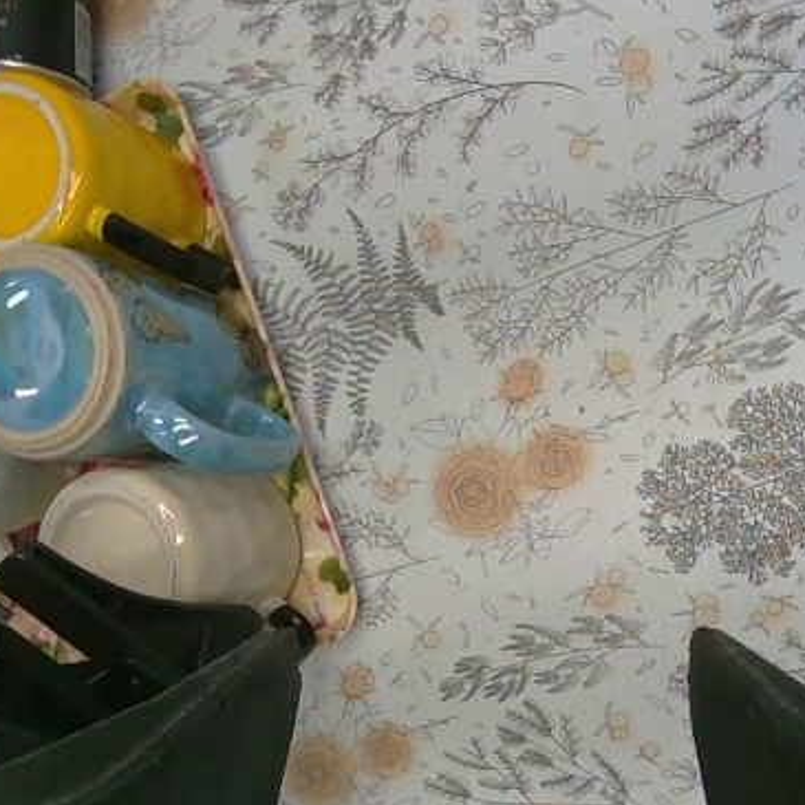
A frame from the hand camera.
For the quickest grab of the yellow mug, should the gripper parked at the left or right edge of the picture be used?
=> left
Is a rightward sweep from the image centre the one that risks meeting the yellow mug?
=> no
